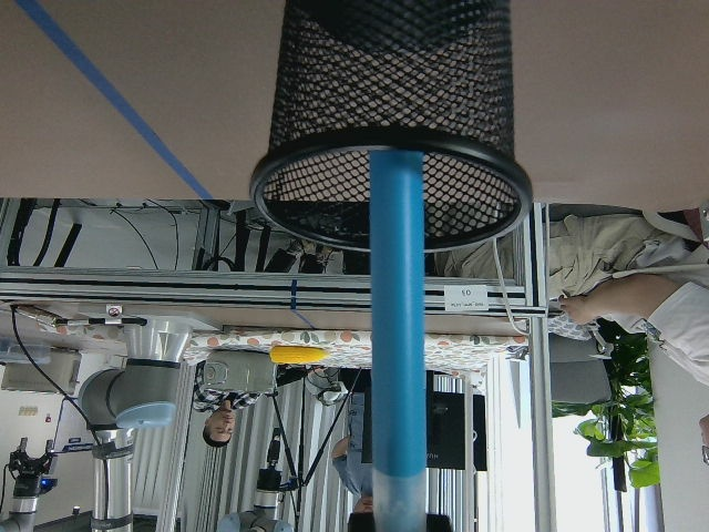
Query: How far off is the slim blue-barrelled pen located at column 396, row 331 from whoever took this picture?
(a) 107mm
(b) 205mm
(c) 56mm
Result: a
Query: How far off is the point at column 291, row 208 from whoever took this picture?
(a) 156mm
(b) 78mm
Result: a
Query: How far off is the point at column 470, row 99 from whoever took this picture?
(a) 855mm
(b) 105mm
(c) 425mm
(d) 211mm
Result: b
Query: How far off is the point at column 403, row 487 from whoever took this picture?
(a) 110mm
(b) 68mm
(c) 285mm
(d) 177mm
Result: a
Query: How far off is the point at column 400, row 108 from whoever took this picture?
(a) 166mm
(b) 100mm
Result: b
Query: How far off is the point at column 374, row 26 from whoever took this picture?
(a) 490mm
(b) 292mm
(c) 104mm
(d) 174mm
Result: c
